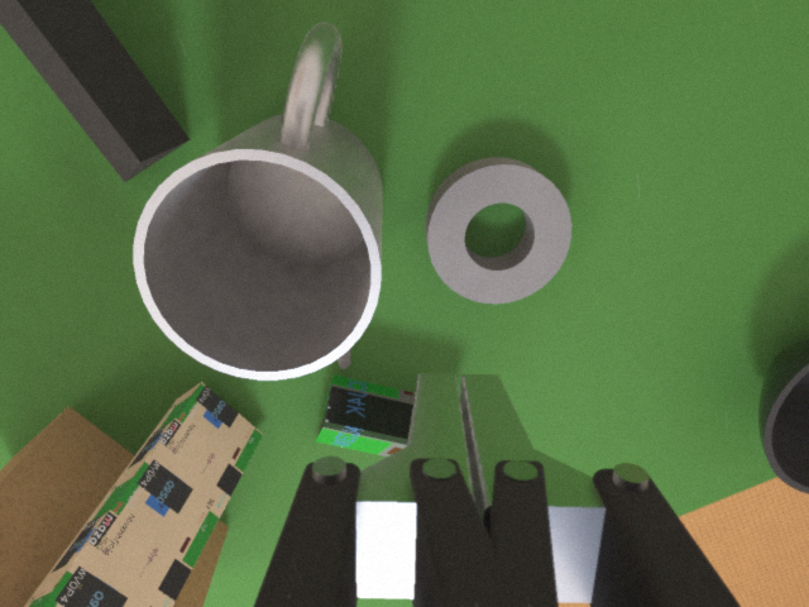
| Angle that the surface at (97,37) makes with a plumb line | 0 degrees |
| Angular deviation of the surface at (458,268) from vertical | 90 degrees |
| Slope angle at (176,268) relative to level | 90 degrees |
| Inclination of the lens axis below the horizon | 67 degrees |
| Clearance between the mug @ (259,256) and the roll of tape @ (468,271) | 2.1 cm |
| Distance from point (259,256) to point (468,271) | 9.9 cm |
